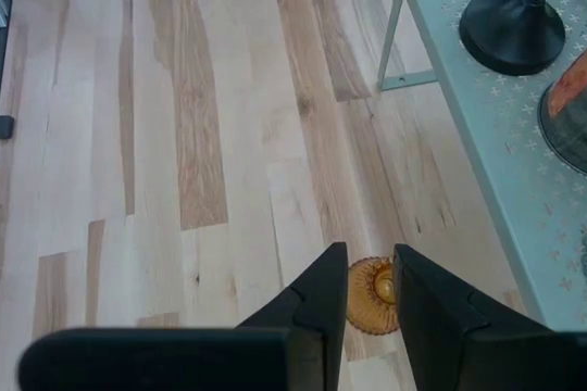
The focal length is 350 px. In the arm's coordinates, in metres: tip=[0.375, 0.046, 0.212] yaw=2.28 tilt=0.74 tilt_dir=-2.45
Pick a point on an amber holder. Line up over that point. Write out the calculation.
Amber holder: at (373, 293)
Where the gripper would land: (344, 310)
Offset right in the picture ≈ 0.017 m
Offset up in the picture ≈ 0.006 m
Picture right, in the arm's axes = (cos(yaw), sin(yaw)) = (cos(2.28), sin(2.28)) = (-0.651, 0.759)
Picture up, in the arm's axes = (-sin(yaw), cos(yaw)) = (-0.759, -0.651)
Move = offset right × picture right + offset up × picture up = 0.017 × (-0.651, 0.759) + 0.006 × (-0.759, -0.651) = (-0.016, 0.009) m
Goal = tip + move = (0.375, 0.046) + (-0.016, 0.009) = (0.359, 0.055) m
Distance to move = √((-0.016)² + 0.009²) = 0.018 m
Lined up before moving (within 0.02 m)? 0.018 < 0.02, so yes
